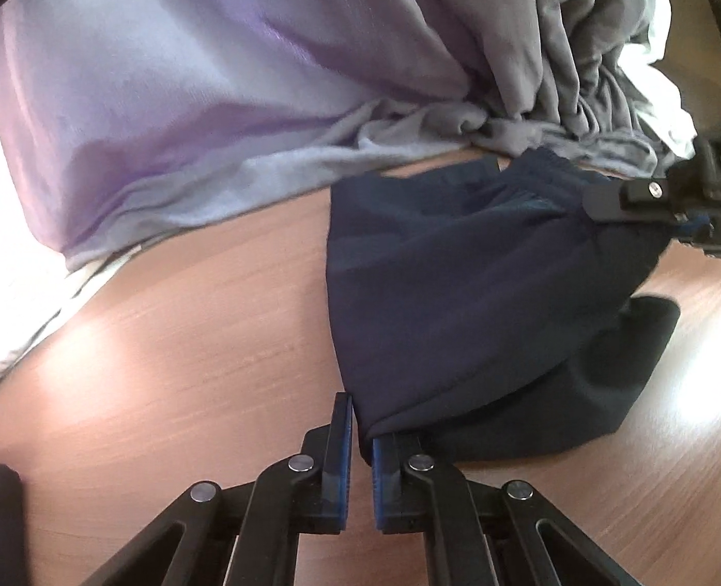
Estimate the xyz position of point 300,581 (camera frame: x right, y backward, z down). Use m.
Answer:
(-0.024, -0.084, 0.113)

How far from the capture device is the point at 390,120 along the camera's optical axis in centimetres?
30.7

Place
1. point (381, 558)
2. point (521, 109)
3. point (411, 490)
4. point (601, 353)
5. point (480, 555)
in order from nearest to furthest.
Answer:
point (480, 555)
point (411, 490)
point (381, 558)
point (601, 353)
point (521, 109)

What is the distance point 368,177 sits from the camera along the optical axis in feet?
0.813

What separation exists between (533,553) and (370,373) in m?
0.098

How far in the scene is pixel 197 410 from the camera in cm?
14.7

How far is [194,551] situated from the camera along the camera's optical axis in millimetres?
40

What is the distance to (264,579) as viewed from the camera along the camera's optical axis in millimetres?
36

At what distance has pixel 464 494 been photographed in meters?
0.060

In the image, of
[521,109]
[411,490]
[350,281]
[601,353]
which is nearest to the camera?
[411,490]

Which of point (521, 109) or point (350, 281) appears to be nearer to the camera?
point (350, 281)

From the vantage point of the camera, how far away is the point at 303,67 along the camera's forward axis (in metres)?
0.257

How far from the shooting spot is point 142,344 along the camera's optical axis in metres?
0.191

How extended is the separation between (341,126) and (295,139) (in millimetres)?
51

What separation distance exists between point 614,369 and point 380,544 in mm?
128

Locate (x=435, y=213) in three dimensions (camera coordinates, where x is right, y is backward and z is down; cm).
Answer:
(4.9, -20.1, -5.3)

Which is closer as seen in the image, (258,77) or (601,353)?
(601,353)

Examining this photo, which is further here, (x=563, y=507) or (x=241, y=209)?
(x=241, y=209)

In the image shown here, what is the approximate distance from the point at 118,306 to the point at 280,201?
0.186m

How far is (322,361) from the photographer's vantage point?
0.158 metres

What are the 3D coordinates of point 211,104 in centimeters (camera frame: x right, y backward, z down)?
(-12.3, -21.0, -16.2)

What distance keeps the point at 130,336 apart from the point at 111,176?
0.524 feet

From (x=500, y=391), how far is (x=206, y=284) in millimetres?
212
